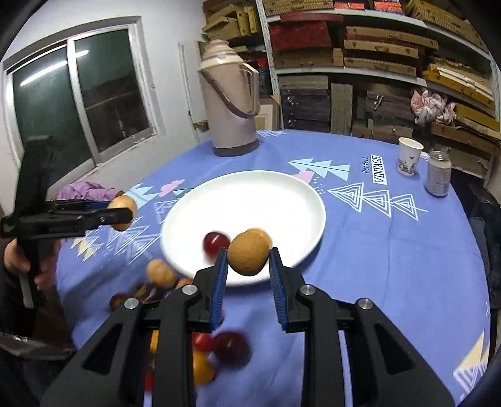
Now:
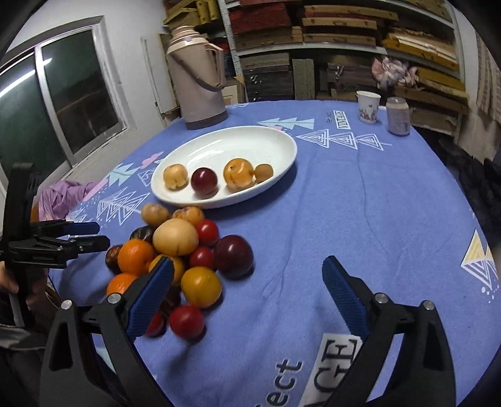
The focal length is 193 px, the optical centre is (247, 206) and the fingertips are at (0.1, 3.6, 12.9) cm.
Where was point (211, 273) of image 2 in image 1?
[205, 362]
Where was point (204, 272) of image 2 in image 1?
[198, 360]
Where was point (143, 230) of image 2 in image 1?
[148, 287]
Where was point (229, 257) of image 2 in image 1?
[226, 350]
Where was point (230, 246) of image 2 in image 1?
[228, 342]
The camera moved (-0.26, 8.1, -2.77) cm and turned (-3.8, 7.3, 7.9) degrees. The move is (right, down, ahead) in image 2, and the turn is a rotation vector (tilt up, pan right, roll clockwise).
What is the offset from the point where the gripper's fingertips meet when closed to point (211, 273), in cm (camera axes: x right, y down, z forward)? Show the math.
In image 1: (205, 362)
Lens distortion: too large to triangulate
Estimated depth ≈ 16.1 cm
Right of the camera ≈ -3.2 cm
Down from the camera ≈ 6.0 cm
From the fingertips = (right, down, depth) - fingertips = (-3.2, 6.0, 16.1) - (0.1, 3.6, 12.9) = (-3.3, 2.4, 3.2) cm
If I closed now, would that point be between the fingertips? no
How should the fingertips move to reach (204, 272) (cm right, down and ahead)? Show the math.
In image 1: (198, 360)
Lens distortion: too large to triangulate
Estimated depth ≈ 16.0 cm
Right of the camera ≈ -3.8 cm
Down from the camera ≈ 5.8 cm
From the fingertips = (right, down, depth) - fingertips = (-3.8, 5.8, 16.0) - (0.1, 3.6, 12.9) = (-3.9, 2.2, 3.1) cm
If I closed now, would that point be between the fingertips? no
